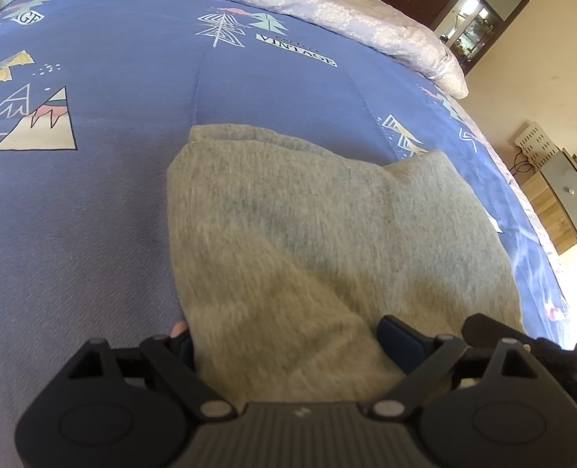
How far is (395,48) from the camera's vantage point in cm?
71.9

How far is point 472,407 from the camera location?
4.8 cm

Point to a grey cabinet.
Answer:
[574,203]

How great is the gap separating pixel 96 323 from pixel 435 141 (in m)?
0.548

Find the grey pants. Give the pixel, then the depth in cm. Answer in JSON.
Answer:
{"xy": [326, 235], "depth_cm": 14.4}

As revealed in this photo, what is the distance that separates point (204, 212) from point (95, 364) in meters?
0.082

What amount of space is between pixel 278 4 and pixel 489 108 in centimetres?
157.2

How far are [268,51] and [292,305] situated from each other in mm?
433

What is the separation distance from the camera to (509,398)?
4.7cm

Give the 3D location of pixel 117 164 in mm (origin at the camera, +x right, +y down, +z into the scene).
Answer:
(-122, -51, 180)

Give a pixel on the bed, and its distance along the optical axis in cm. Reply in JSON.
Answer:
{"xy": [98, 219], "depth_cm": 15.1}

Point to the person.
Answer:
[178,328]

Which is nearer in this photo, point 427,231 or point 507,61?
point 427,231

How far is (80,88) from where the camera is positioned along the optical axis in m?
0.208

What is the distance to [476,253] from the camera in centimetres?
17.2

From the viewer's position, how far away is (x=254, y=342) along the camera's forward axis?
10.8cm

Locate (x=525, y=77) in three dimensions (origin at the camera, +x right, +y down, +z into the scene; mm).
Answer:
(1434, -1014, 1154)

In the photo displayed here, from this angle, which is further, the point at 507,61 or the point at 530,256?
the point at 507,61

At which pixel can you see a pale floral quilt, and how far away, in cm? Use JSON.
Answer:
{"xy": [373, 27], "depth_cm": 66.3}

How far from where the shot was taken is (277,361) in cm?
10.5

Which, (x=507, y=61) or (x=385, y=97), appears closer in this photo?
(x=385, y=97)

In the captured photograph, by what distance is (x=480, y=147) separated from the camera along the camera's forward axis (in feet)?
1.977
